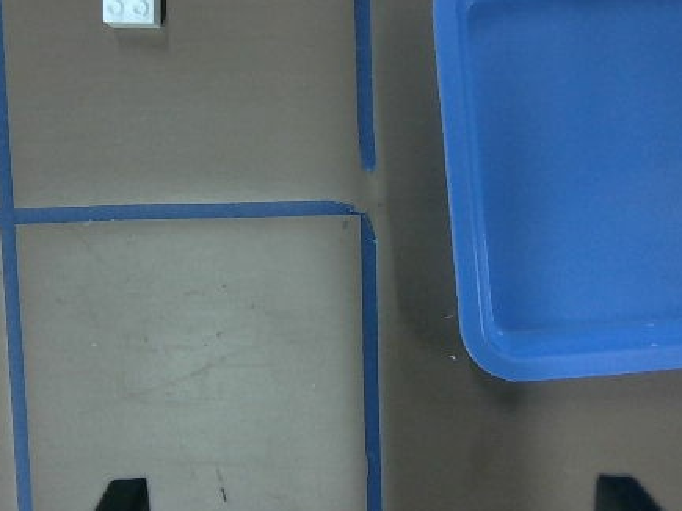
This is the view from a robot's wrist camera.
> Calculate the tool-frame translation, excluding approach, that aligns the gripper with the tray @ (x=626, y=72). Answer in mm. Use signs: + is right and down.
180, -119
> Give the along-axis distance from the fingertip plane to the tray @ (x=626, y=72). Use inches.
12.5
